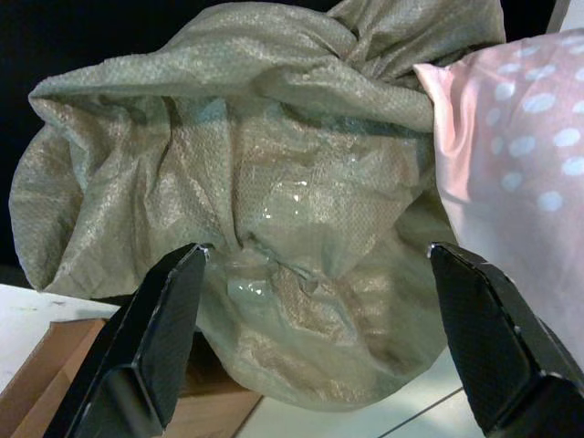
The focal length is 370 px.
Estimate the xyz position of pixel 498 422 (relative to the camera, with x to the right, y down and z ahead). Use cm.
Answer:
(4.3, 4.3, 7.7)

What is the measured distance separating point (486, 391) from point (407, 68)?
0.180 m

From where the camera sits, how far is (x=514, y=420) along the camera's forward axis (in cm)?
7.4

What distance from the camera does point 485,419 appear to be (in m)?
0.081

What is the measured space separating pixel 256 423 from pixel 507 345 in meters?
0.833

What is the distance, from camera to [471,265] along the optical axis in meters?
0.091

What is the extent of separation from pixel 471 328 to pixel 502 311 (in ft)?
0.044

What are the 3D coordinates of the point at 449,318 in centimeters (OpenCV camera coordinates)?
(4.2, 2.8, 10.2)

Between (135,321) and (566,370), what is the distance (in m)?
0.083

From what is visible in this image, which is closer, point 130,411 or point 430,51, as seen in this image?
point 130,411

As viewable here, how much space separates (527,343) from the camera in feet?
0.232

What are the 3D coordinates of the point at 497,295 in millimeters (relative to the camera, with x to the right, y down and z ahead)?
(44, 17, 81)

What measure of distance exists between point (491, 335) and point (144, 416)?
0.076 m

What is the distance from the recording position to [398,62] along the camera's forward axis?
208 mm

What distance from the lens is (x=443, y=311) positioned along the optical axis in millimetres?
105

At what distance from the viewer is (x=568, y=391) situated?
6.4 cm

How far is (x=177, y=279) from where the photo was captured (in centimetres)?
8.8

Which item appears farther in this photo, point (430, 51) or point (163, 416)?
point (430, 51)

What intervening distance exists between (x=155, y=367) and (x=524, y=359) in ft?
0.239

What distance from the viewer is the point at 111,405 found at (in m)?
0.068
